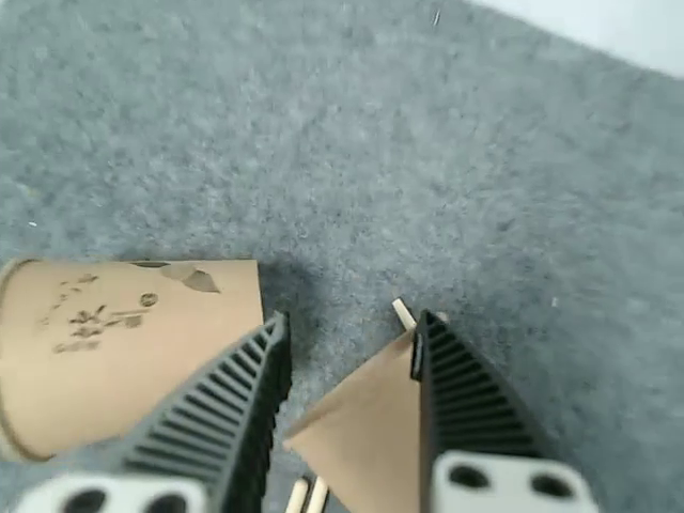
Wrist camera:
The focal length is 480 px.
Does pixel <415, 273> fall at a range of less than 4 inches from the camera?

no

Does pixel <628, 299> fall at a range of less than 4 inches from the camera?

no

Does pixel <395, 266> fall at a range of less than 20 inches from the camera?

yes

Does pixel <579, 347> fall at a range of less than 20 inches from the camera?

yes

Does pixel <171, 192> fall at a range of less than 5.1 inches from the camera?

no

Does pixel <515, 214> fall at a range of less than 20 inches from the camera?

yes

